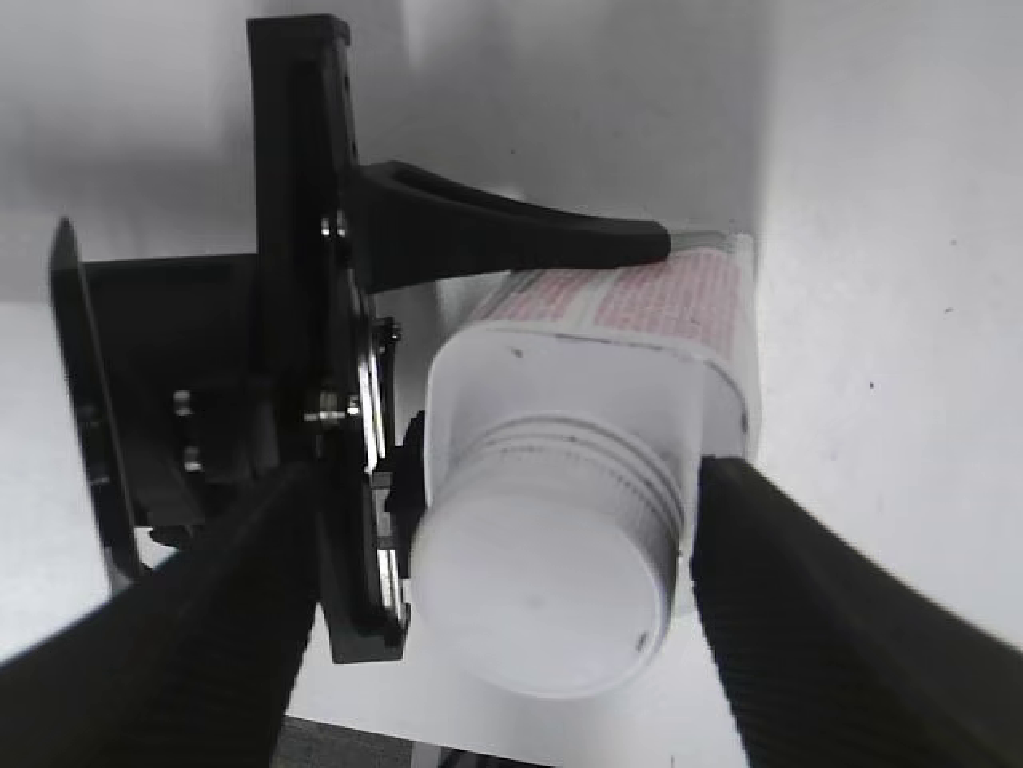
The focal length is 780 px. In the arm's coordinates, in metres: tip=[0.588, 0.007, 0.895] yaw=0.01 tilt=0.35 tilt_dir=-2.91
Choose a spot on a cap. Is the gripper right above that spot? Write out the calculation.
Cap: at (545, 584)
Going straight down, the gripper lands at: (507, 519)
Offset right in the image ≈ 0.010 m
Offset up in the image ≈ 0.003 m
Image right, in the arm's axes = (cos(yaw), sin(yaw)) = (cos(0.01), sin(0.01)) = (1.000, 0.010)
Image up, in the arm's axes = (-sin(yaw), cos(yaw)) = (-0.010, 1.000)
Move = offset right × image right + offset up × image up = 0.010 × (1.000, 0.010) + 0.003 × (-0.010, 1.000) = (0.010, 0.003) m
Goal = tip + move = (0.588, 0.007) + (0.010, 0.003) = (0.598, 0.010) m
Length of the move = √(0.010² + 0.003²) = 0.010 m
Lined up (within 0.02 m)? 0.010 < 0.02, so yes
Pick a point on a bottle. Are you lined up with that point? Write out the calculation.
Bottle: at (616, 343)
Going straight down, the gripper lands at: (507, 519)
Offset right in the image ≈ 0.010 m
Offset up in the image ≈ 0.023 m
Image right, in the arm's axes = (cos(yaw), sin(yaw)) = (cos(0.01), sin(0.01)) = (1.000, 0.010)
Image up, in the arm's axes = (-sin(yaw), cos(yaw)) = (-0.010, 1.000)
Move = offset right × image right + offset up × image up = 0.010 × (1.000, 0.010) + 0.023 × (-0.010, 1.000) = (0.010, 0.023) m
Goal = tip + move = (0.588, 0.007) + (0.010, 0.023) = (0.598, 0.030) m
Length of the move = √(0.010² + 0.023²) = 0.025 m
Lined up (within 0.02 m)? 0.025 ≥ 0.02, so no
